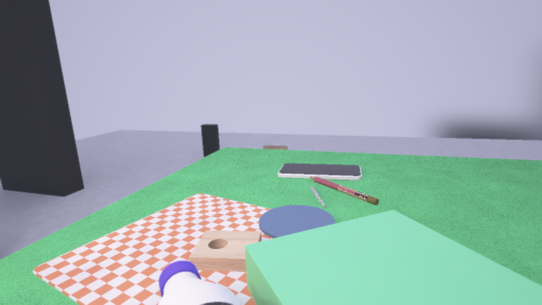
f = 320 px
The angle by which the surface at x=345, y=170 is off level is 0 deg.
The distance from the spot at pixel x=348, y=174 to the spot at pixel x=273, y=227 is 9.0 inches.
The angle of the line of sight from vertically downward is 76 deg.
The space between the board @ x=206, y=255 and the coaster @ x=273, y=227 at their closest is 0.6 inches.
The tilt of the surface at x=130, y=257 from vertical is 90 deg.
